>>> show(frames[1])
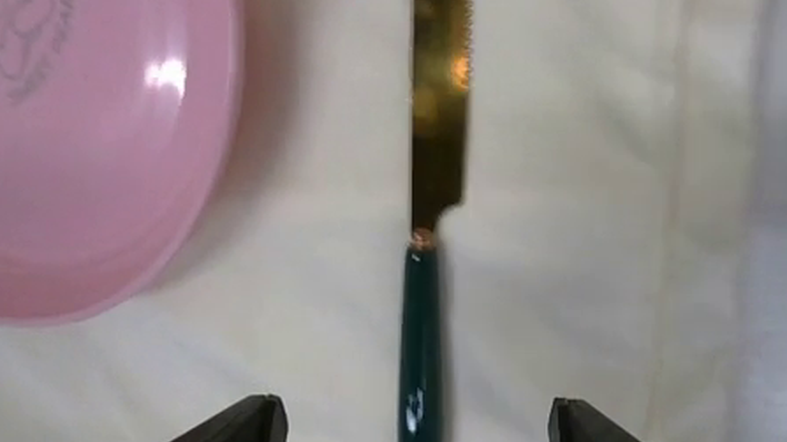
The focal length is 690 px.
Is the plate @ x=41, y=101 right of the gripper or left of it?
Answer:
left
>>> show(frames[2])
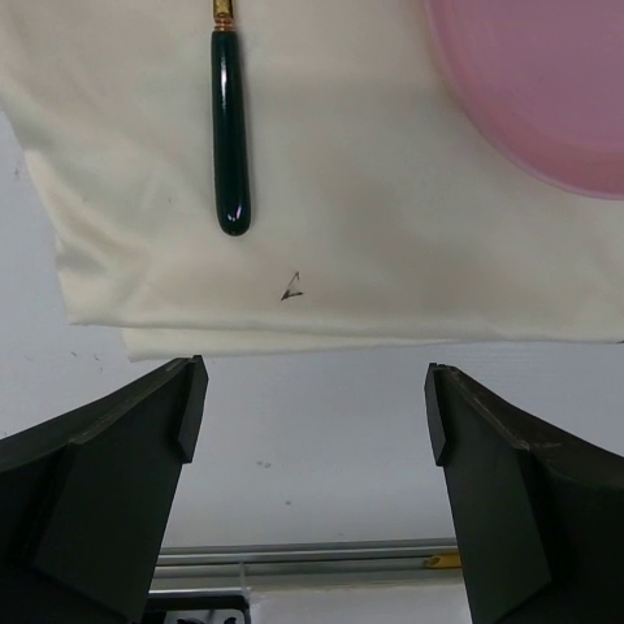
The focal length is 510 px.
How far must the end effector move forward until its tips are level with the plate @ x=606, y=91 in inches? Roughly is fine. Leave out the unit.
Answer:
5
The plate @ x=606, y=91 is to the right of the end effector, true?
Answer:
Yes.
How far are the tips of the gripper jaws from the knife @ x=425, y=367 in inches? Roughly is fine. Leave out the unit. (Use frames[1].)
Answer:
3
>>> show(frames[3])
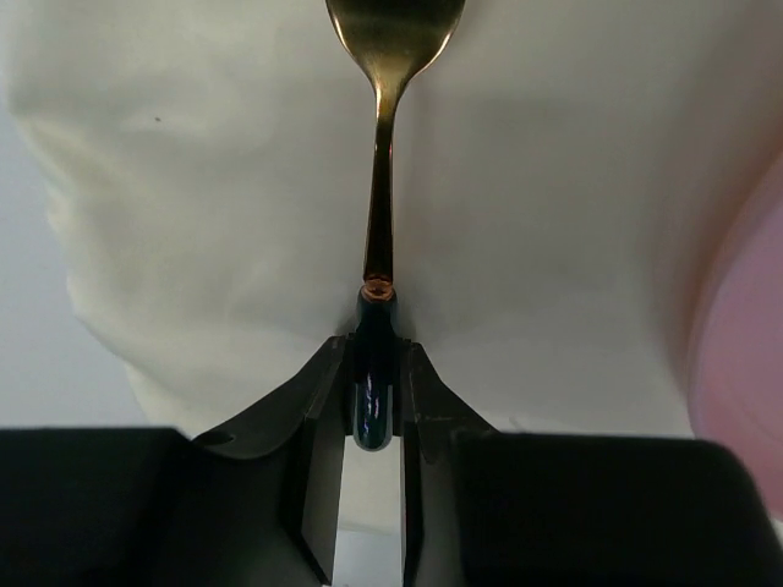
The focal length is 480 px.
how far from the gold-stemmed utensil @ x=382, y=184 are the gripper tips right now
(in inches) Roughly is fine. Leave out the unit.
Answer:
2
